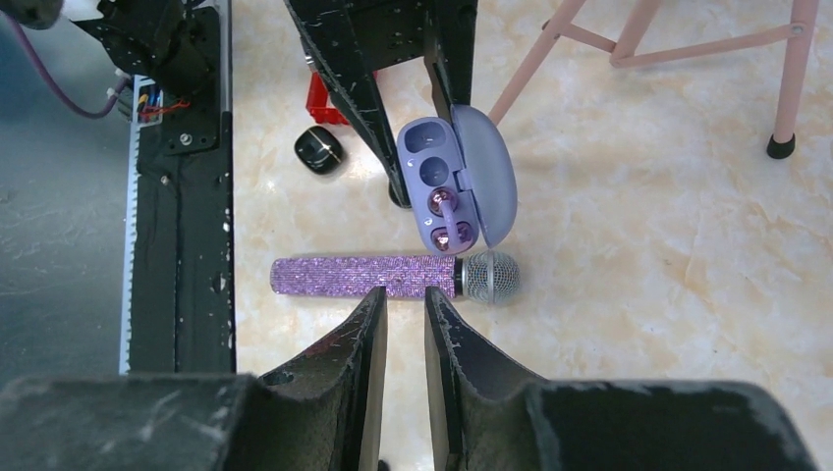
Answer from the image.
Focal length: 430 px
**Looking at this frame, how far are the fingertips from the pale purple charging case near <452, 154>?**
~7.2 cm

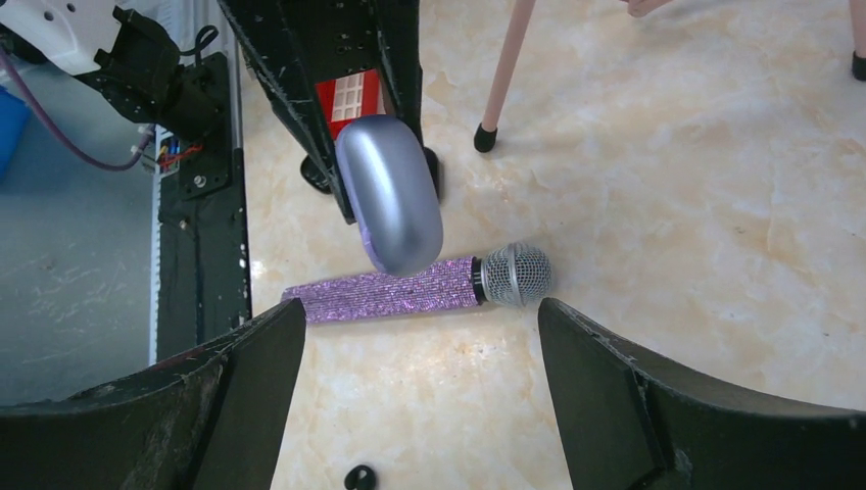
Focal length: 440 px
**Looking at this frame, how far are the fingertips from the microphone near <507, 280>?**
~18.8 cm

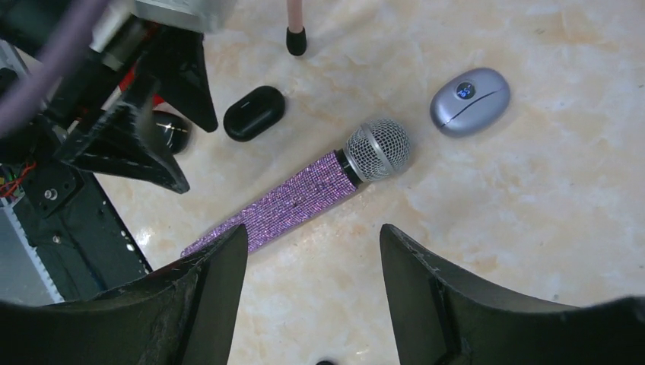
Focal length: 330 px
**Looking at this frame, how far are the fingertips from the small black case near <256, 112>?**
~19.5 cm

